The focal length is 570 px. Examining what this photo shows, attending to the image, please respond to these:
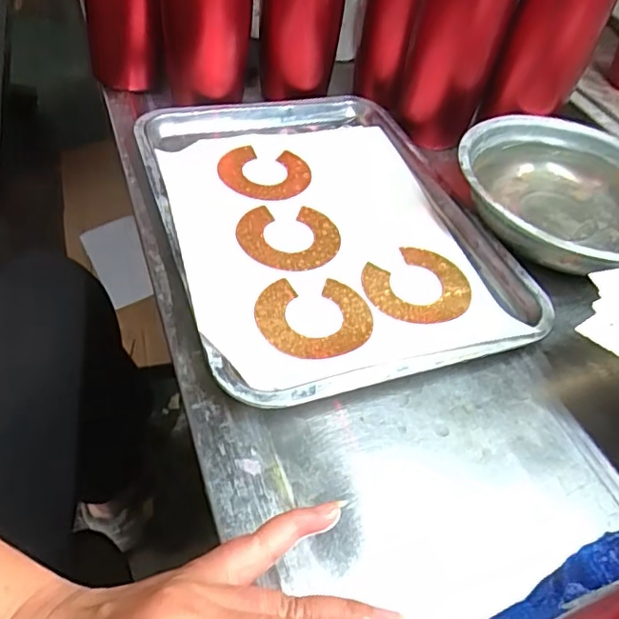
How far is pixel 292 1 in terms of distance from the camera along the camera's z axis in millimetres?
587

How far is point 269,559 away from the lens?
0.257m

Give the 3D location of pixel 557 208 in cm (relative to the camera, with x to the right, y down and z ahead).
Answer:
(22.7, -9.3, 52.3)

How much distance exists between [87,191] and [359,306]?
1028 millimetres

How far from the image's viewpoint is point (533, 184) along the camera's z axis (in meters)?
0.542

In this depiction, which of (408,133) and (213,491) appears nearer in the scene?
(213,491)

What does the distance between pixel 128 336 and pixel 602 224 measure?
2.944ft

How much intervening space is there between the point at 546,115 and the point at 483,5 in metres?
0.124

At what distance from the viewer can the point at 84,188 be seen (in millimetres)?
1269

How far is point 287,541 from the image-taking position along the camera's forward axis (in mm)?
259

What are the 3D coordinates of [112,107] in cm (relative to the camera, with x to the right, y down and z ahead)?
(-19.3, -19.8, 56.2)

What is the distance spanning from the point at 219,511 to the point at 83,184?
3.738ft

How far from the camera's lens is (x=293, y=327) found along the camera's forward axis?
0.404 m

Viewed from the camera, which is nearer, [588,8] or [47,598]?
[47,598]

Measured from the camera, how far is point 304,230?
1.581ft

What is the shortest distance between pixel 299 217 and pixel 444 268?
0.129 m

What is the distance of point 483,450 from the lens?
359mm

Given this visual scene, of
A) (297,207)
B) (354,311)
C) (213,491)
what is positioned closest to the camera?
(213,491)

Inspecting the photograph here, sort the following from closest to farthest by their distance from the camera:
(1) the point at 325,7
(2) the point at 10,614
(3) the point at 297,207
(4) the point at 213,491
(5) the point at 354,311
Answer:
(2) the point at 10,614
(4) the point at 213,491
(5) the point at 354,311
(3) the point at 297,207
(1) the point at 325,7

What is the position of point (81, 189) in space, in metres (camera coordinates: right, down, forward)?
(-0.506, -0.267, 1.271)

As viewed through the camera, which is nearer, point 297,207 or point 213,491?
point 213,491

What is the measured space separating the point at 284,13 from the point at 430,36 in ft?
0.514

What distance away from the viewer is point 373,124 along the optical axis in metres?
0.595
